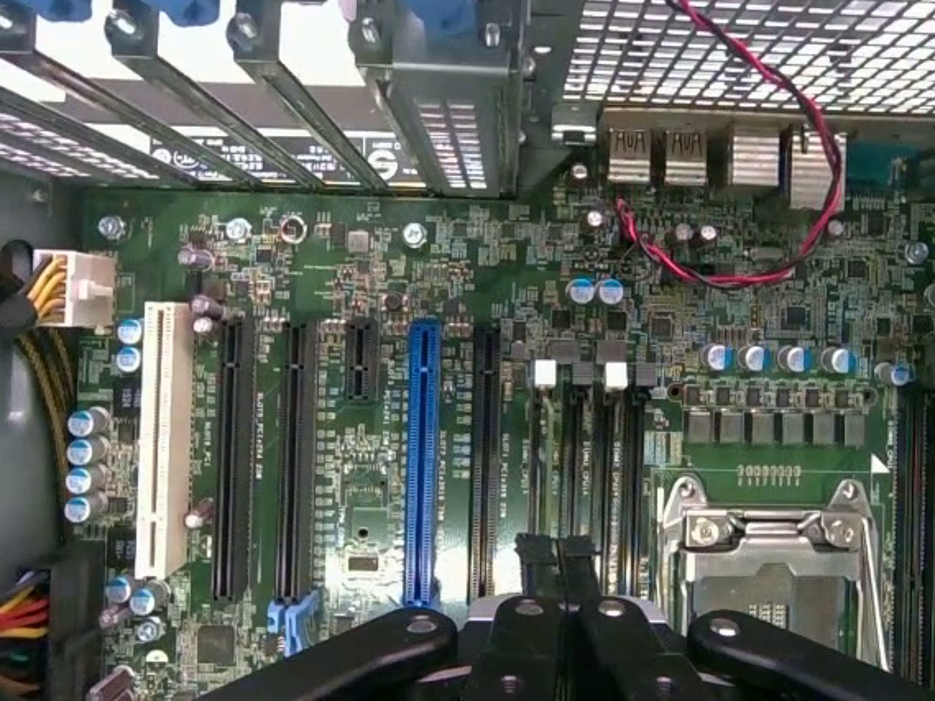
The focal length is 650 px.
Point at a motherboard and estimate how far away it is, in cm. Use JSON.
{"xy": [429, 380], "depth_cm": 21.0}
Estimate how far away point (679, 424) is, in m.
0.219
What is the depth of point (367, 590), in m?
0.215
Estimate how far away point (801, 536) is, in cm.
21.3
